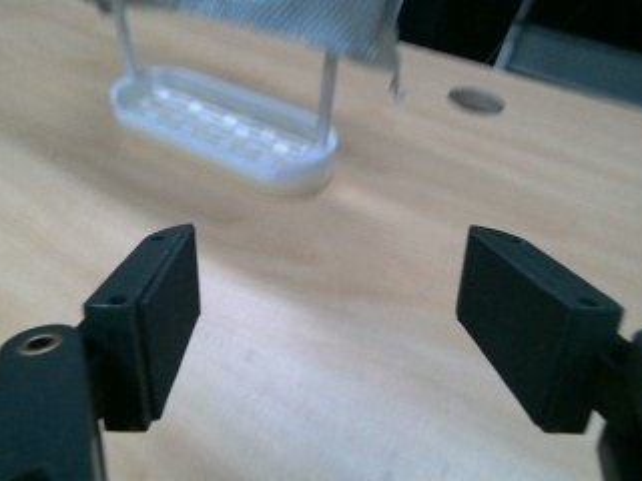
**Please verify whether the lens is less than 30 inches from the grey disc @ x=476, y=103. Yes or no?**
Yes

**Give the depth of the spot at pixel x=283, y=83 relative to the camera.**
About 15.0 inches

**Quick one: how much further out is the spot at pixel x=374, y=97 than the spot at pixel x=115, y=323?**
About 12.2 inches

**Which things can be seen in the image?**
Gripper jaws, wooden surface, white rack, grey cloth, round grey disc

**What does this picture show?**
A robot gripper's two open dark jaws are over a light wooden surface, with a white rack holding a grey cloth behind them.

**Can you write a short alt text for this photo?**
Open black gripper jaws above a pale wooden tabletop with a cloth draped on a white stand.

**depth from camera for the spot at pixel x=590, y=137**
About 14.4 inches

